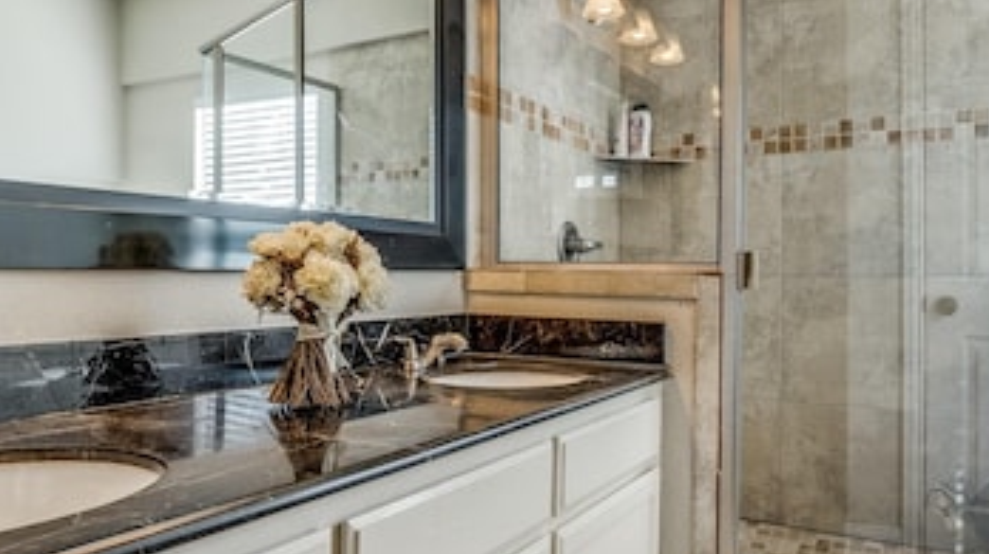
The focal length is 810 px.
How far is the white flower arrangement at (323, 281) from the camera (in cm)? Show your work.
Edges: (243, 277), (388, 276)
Real size ≈ 23.1 cm
Apparent size = √((388 − 243)² + (277 − 276)²) = 145 px
Depth = focal length × real size ÷ apparent size = 810 × 23.1 ÷ 145 = 129.0 cm
